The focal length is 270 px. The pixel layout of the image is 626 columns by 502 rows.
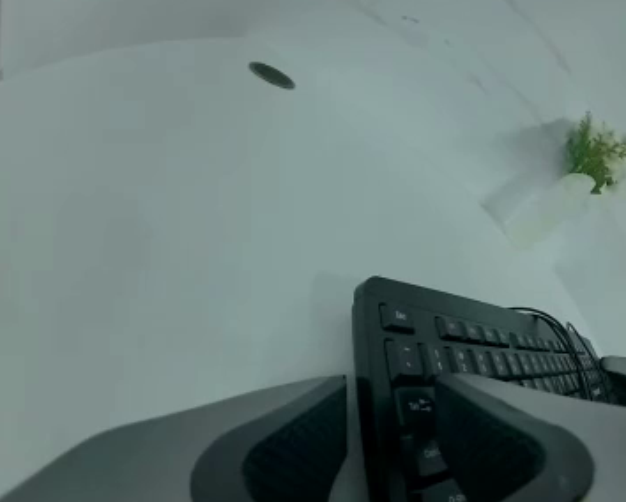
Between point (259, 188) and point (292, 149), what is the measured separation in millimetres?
75

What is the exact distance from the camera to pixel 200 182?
0.581ft

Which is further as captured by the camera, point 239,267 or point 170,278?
point 239,267

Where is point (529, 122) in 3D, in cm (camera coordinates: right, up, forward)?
(38.6, 24.5, 35.4)

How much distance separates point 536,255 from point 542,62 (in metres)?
0.447

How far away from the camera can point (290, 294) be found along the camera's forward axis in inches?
6.32

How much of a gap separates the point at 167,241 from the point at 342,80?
40.5 cm

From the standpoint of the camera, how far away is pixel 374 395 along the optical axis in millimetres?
109

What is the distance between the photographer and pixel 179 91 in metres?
0.221

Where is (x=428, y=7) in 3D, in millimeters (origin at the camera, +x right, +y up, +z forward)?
(152, 382, 297)

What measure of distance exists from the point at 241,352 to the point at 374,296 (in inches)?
2.77

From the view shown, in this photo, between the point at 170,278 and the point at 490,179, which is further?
the point at 490,179

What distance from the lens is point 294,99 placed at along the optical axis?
1.059 feet

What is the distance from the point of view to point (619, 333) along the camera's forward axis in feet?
2.191

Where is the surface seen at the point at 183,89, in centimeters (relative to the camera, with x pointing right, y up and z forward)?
(-12.7, 14.4, 22.5)

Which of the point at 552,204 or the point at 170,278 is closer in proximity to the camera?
the point at 170,278

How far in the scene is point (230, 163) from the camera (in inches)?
7.92

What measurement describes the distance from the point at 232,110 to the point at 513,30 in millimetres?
447

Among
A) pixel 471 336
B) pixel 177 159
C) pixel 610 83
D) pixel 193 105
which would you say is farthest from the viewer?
pixel 610 83

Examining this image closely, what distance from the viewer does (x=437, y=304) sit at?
0.445ft

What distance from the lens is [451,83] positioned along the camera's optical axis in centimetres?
36.1

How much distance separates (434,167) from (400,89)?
154 mm

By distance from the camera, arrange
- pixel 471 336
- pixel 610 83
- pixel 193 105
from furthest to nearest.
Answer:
pixel 610 83, pixel 193 105, pixel 471 336
